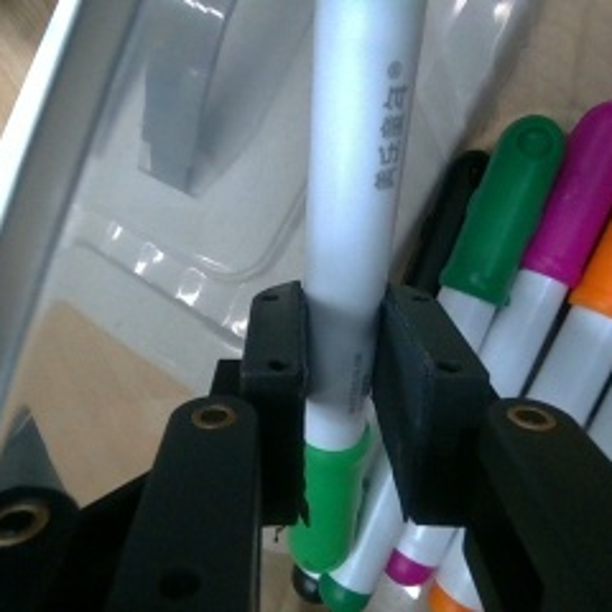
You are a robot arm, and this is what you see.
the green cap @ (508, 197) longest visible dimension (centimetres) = 4.8
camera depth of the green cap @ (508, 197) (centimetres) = 13.9
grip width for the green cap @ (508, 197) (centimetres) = 1.7
